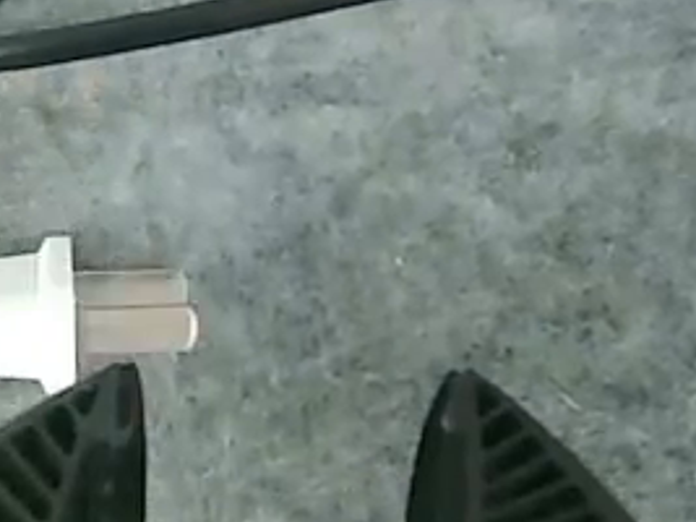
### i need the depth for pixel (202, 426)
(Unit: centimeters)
It's 16.3 centimeters away.

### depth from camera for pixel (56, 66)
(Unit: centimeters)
The depth is 16.3 centimeters.

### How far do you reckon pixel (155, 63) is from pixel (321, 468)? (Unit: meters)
My estimate is 0.061 meters.

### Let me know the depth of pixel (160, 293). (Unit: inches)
About 6.3 inches.

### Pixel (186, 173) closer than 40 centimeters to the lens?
yes

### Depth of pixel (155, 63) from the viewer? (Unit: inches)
Approximately 6.5 inches.

